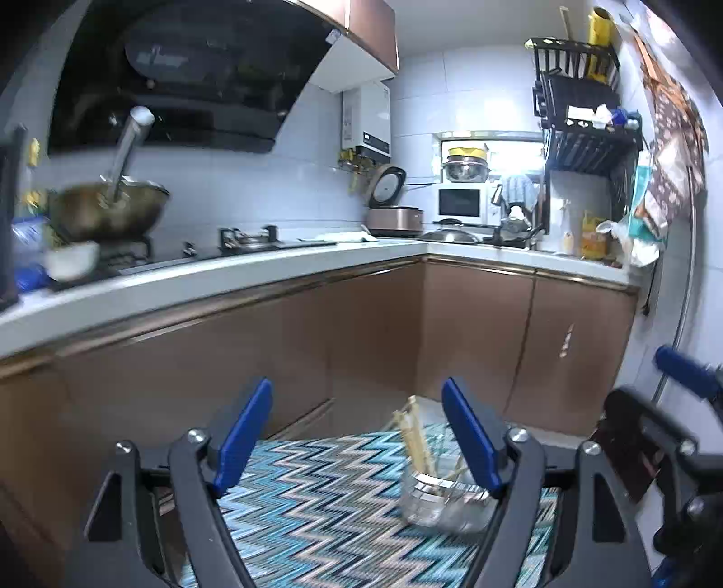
distance camera to point (238,175)	94.1 cm
camera-to-point (483,193) distance	134.0 cm
Euclidean distance point (208,96) to point (289,214)	67.2 cm
point (391,506) observed depth	34.4 cm
point (382,534) z distance from camera	29.3 cm
nearer the camera, point (581,399) or point (208,96)	point (208,96)
depth reading for point (289,214)	119.7 cm
measured distance point (391,506) to point (382,534)	5.5 cm
